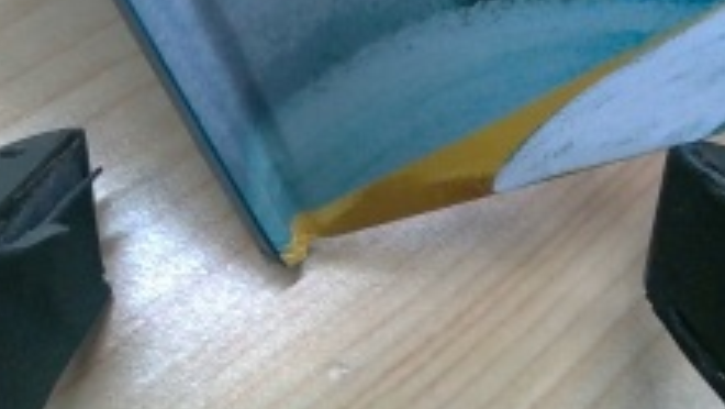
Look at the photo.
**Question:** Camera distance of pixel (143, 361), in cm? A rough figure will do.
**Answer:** 10 cm.

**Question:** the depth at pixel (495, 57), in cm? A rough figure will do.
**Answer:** 10 cm.

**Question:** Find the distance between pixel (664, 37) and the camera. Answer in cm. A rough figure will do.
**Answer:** 10 cm.

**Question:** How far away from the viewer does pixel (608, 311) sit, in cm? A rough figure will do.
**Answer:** 11 cm.

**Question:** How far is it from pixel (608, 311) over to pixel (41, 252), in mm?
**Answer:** 83 mm.

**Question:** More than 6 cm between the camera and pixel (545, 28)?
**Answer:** Yes.

